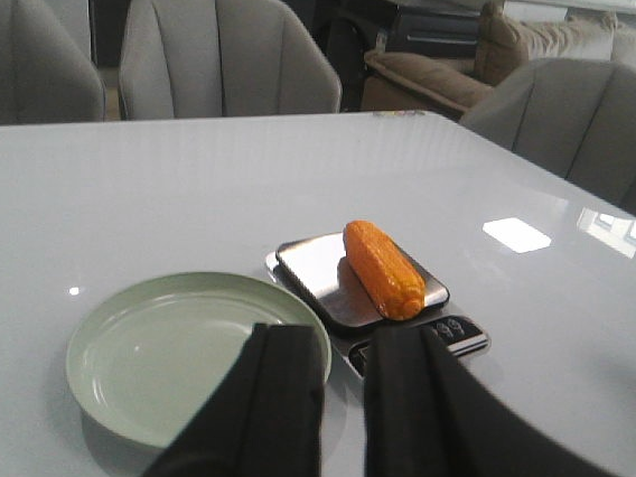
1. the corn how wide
About 4.7 centimeters.
